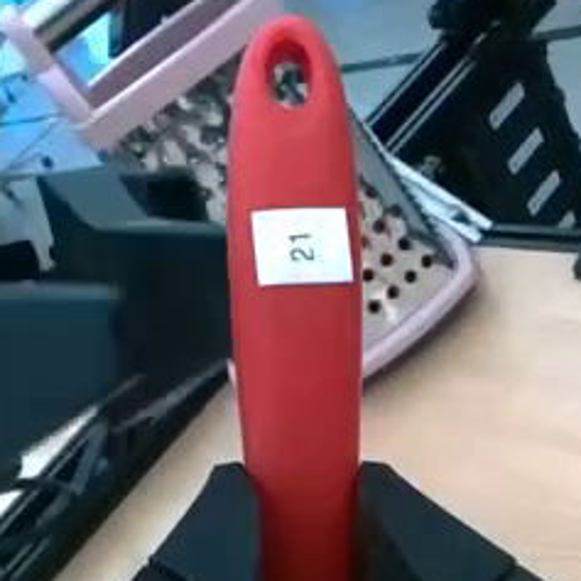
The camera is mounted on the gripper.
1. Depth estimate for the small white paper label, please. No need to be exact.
That's 10 cm.
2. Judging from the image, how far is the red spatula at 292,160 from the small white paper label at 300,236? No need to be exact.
Looks like 1 cm.
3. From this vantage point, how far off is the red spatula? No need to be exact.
The red spatula sits about 10 cm away.
